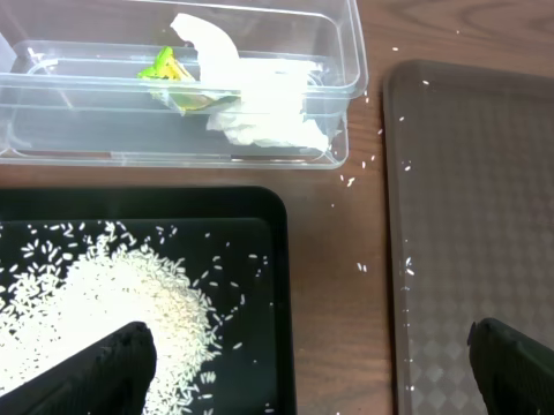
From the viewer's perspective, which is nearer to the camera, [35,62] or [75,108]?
[75,108]

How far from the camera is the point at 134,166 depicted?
0.35 m

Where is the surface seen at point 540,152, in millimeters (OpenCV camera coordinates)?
(283, -59, 376)

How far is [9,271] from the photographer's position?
0.994ft

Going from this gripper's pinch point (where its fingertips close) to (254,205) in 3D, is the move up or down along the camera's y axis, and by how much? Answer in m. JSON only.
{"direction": "up", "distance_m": 0.035}

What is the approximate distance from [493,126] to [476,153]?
4.7cm

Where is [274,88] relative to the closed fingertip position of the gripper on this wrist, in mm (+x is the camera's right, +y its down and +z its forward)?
(-9, -117, 169)

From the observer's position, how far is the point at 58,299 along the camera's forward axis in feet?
0.97

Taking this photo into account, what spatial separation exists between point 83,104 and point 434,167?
1.015 feet

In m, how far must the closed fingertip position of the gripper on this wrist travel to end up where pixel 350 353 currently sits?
0.21

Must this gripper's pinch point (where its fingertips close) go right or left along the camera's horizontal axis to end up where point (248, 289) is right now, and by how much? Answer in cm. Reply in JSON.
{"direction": "left", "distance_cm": 2.9}

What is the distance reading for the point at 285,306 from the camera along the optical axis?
284mm

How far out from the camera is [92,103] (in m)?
0.28

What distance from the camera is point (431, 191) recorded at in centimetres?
35.0

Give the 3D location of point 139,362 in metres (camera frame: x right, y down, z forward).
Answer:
(-0.032, 0.036, 0.091)

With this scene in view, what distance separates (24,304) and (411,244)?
31.1 centimetres

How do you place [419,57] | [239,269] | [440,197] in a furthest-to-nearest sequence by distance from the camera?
1. [419,57]
2. [440,197]
3. [239,269]

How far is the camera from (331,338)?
0.960 feet

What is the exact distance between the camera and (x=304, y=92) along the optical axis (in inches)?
10.40

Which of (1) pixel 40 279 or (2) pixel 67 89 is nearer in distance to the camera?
(2) pixel 67 89

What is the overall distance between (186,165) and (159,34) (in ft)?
0.44

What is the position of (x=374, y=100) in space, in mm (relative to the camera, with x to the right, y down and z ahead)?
(105, -115, 395)

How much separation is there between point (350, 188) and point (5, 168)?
304 millimetres

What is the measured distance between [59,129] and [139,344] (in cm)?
28.4

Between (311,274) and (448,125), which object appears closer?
(311,274)

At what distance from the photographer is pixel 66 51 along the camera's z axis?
39.4cm

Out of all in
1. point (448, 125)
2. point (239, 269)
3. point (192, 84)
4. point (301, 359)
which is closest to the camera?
point (192, 84)
